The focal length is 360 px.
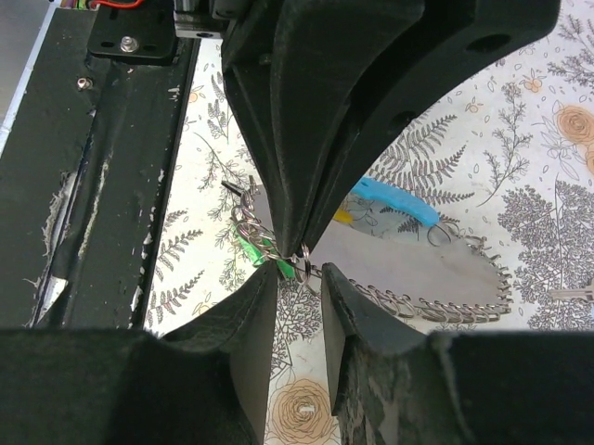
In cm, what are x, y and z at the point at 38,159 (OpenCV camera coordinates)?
(-19.4, -4.9, 26.6)

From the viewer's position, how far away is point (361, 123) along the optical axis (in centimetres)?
9.9

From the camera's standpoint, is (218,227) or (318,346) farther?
(218,227)

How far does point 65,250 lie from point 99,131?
3.79 inches

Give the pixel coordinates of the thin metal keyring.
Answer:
(304, 260)

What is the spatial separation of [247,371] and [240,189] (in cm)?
21.4

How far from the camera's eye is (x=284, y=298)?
24.7cm

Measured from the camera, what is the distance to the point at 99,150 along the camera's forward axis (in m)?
0.27

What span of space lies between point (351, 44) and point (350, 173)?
5.5cm

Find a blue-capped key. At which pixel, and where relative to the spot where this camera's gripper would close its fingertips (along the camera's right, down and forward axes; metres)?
(394, 202), offset (0.068, -0.036, 0.109)

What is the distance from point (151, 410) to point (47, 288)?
0.26 m

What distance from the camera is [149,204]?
0.863 feet

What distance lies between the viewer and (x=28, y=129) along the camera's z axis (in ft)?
0.90

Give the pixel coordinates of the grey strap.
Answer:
[408,264]

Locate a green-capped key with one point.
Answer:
[252, 248]

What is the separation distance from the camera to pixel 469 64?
79 millimetres

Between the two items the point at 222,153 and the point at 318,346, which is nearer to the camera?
the point at 318,346

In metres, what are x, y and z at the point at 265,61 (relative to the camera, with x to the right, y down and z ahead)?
(-0.011, -0.052, 0.114)

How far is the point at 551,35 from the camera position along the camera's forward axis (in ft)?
1.13

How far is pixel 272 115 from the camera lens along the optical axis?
0.304 ft

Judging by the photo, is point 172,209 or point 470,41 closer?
point 470,41
